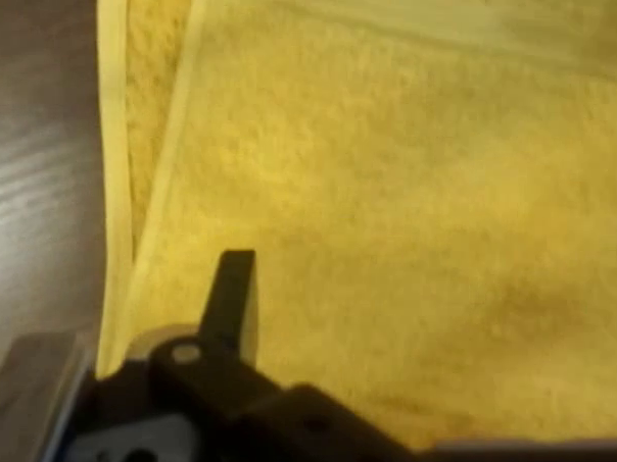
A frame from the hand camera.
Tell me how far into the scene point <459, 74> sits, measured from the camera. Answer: 17.7 centimeters.
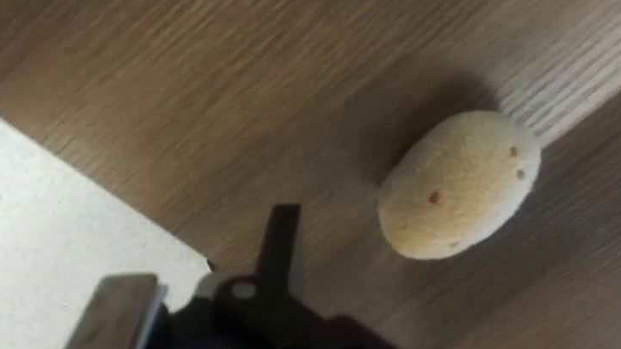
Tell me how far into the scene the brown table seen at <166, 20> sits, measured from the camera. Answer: 19.7 centimeters.
